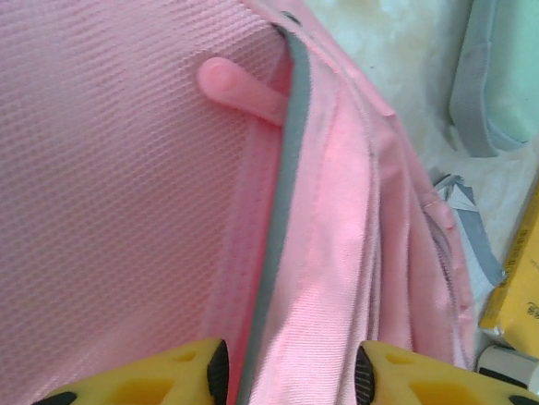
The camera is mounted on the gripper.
In this camera frame, is the mint-green pencil case at x=517, y=66 above or below where the gripper is pointing, i.e. should it move up or down? -> up
